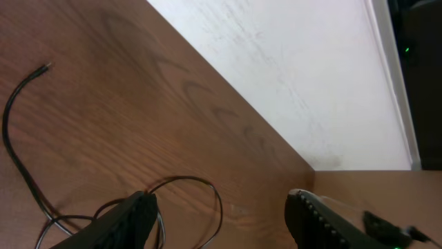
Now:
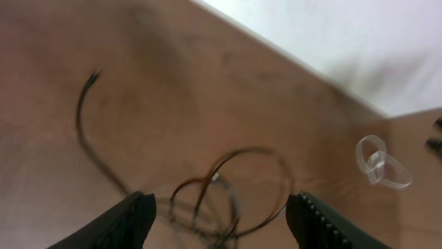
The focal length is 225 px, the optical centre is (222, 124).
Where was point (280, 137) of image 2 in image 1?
[220, 171]
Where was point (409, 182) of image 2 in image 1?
hidden
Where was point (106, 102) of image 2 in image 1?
[49, 98]
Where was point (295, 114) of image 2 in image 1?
[239, 152]
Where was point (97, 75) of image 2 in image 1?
[46, 67]
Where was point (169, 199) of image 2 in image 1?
[91, 218]
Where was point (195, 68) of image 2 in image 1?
[155, 87]
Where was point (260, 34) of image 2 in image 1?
[223, 72]
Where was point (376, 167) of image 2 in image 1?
hidden
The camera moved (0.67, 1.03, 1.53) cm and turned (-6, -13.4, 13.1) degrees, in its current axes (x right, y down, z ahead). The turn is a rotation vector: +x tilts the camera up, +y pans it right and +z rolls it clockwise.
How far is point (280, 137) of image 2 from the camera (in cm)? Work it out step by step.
Match in image 1: (220, 171)
Lens distortion: small
Without the rotation = (220, 171) rotated by (6, 13.4, -13.1) degrees = (281, 141)
Shift in y = 141 - 137 = 4 px, too small to triangulate
Estimated depth ≈ 55.0 cm
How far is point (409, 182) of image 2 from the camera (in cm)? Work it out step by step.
Match in image 1: hidden, so can't triangulate
Estimated depth ≈ 80.1 cm
